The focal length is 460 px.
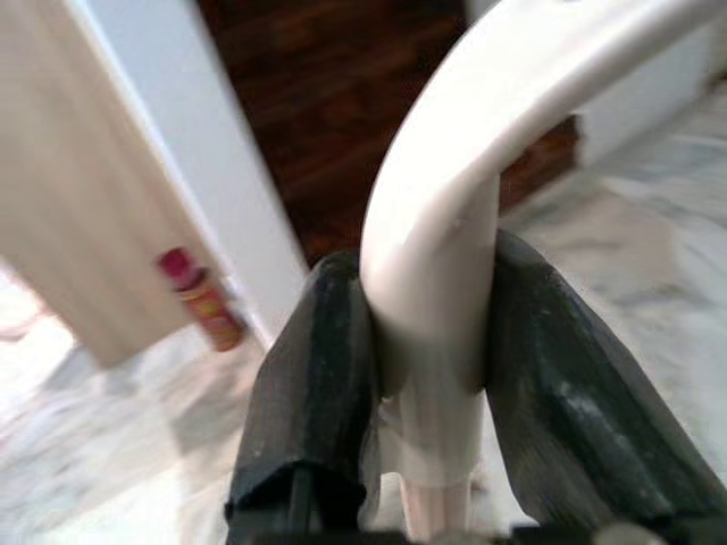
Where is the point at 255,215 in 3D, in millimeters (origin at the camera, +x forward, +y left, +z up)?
(907, 216, 97)

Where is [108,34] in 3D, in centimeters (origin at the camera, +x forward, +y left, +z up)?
(72.8, 40.5, 36.3)

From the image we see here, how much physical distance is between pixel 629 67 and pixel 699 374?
97.6 cm

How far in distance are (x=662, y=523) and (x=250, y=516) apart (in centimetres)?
7.9

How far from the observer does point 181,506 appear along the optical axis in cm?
94.1

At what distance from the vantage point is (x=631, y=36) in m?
0.08

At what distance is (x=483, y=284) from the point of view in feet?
0.23

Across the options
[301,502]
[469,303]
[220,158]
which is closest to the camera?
[469,303]

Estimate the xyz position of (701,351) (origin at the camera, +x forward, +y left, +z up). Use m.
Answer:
(0.881, -0.644, -0.167)

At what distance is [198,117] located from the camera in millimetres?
816

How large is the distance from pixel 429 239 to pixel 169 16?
871mm

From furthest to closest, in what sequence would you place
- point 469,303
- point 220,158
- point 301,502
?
1. point 220,158
2. point 301,502
3. point 469,303

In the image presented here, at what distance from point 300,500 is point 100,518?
1.15m

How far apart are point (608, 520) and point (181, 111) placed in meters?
0.86

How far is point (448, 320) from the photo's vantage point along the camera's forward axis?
7.0 cm

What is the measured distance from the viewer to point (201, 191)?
33.57 inches

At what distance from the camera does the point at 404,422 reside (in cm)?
8.9

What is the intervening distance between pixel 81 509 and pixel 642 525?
124.4 cm

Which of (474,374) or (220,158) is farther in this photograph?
(220,158)

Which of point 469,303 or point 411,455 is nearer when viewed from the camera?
point 469,303

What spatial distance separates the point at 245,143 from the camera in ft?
2.81

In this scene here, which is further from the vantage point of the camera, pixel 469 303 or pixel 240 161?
pixel 240 161

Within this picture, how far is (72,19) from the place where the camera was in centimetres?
95.0
